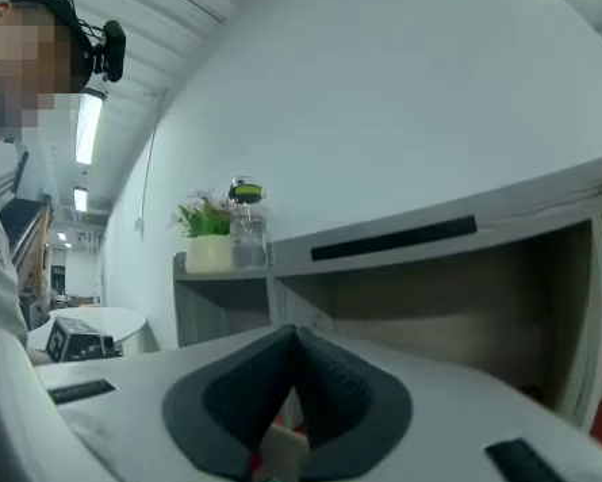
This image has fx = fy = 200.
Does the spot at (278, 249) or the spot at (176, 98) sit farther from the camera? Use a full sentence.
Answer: Given the spot at (278, 249) and the spot at (176, 98), the farther one from the lens is the spot at (176, 98).
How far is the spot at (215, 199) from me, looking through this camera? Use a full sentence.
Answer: In this image, the depth of the spot at (215, 199) is roughly 42.5 cm.
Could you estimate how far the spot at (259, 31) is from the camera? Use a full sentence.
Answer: As far as I can tell, the spot at (259, 31) is 54.0 cm from the camera.
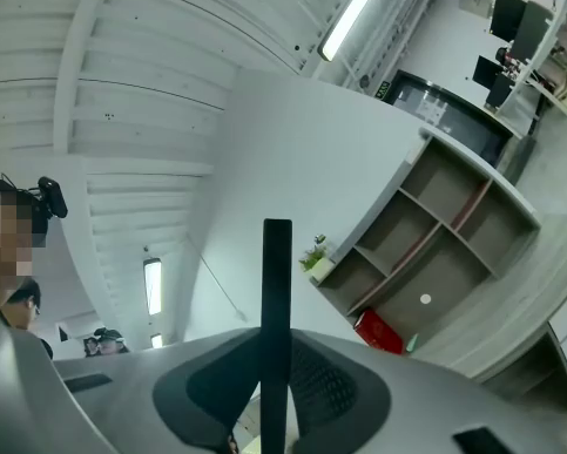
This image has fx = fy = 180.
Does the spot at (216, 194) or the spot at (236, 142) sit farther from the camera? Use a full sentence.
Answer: Given the spot at (216, 194) and the spot at (236, 142), the farther one from the lens is the spot at (216, 194).
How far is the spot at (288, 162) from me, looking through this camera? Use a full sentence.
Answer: In this image, the depth of the spot at (288, 162) is roughly 109.5 cm.
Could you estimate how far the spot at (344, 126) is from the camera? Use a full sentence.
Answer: As far as I can tell, the spot at (344, 126) is 85.3 cm from the camera.
